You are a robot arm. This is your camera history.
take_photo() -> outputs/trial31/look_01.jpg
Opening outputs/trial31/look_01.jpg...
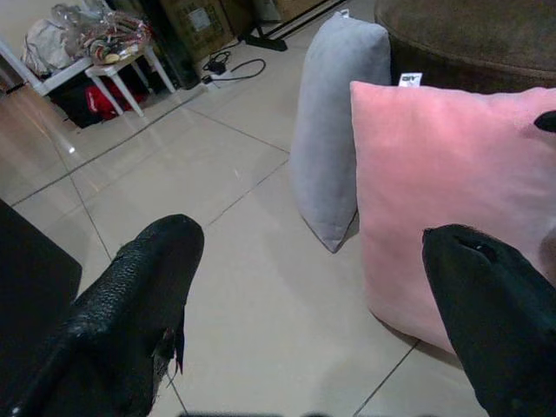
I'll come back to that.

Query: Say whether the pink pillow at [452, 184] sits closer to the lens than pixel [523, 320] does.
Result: no
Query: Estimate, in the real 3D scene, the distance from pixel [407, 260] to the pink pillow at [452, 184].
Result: About 0.132m, straight-line.
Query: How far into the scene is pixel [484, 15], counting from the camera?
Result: I'd say 0.400m.
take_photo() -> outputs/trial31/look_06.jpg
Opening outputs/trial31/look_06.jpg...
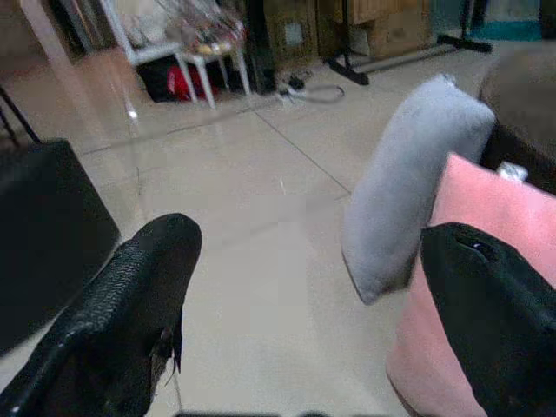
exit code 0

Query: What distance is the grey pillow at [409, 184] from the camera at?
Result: Roughly 0.595m from the viewpoint.
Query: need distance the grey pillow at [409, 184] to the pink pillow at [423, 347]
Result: Around 0.257m, point to point.
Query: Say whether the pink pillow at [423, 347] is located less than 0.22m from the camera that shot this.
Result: no
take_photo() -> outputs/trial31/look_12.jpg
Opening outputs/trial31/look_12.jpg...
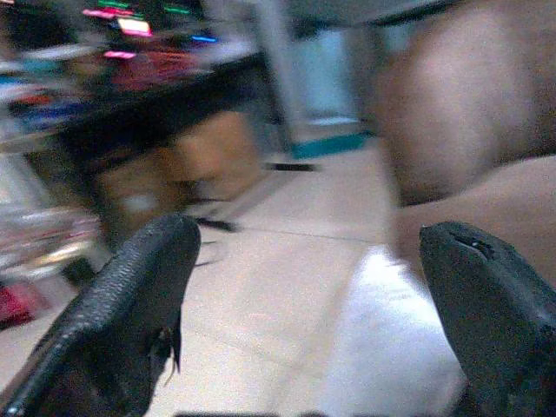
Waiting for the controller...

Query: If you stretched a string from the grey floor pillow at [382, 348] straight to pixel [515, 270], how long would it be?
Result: I'd say 0.539m.
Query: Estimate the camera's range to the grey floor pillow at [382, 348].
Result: Roughly 0.555m.
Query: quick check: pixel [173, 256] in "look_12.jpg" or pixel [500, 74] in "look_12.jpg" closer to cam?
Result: Pixel [173, 256] in "look_12.jpg" sits closer.
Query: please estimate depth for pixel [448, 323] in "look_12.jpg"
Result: It's roughly 0.088m from the lens.
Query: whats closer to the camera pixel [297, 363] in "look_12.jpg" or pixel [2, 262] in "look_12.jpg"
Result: That would be pixel [297, 363] in "look_12.jpg".
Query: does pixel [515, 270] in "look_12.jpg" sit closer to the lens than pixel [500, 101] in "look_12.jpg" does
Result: yes
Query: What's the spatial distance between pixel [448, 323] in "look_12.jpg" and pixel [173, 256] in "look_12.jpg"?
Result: Around 0.069m.
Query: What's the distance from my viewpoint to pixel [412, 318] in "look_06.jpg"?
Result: It's roughly 0.522m from the lens.
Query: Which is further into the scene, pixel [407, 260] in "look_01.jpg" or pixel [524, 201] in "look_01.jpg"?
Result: Pixel [407, 260] in "look_01.jpg" is more distant.
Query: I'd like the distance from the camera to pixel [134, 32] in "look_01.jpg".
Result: About 1.546m.
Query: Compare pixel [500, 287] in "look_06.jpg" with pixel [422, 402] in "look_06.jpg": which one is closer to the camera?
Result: Pixel [500, 287] in "look_06.jpg".
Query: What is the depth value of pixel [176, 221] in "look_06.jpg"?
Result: About 0.093m from the camera.
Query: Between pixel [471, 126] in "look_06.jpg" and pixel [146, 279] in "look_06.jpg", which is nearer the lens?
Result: The nearer one is pixel [146, 279] in "look_06.jpg".
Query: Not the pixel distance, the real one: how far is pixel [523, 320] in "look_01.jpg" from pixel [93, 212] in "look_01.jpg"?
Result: The distance is about 1.355m.
